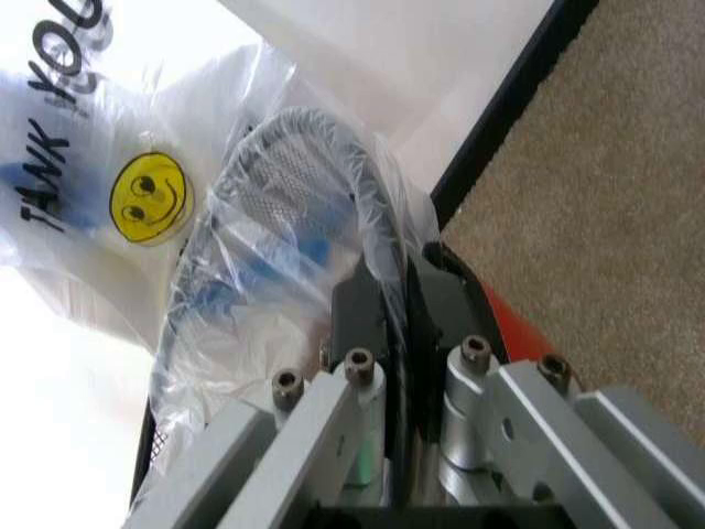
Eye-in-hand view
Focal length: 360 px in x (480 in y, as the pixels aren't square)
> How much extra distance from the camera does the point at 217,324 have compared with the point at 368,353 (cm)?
Around 13.5 cm deeper.
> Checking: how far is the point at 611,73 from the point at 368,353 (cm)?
It comes to 44.5 cm.
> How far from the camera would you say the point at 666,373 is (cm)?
It's roughly 30.7 cm from the lens.
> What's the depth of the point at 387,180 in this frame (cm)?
Roughly 12.9 cm.
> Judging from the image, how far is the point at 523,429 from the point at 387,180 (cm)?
roughly 7.8 cm
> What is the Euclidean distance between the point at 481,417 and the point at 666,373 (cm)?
About 33.3 cm.
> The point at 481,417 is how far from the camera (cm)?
I'd say 8.4 cm.
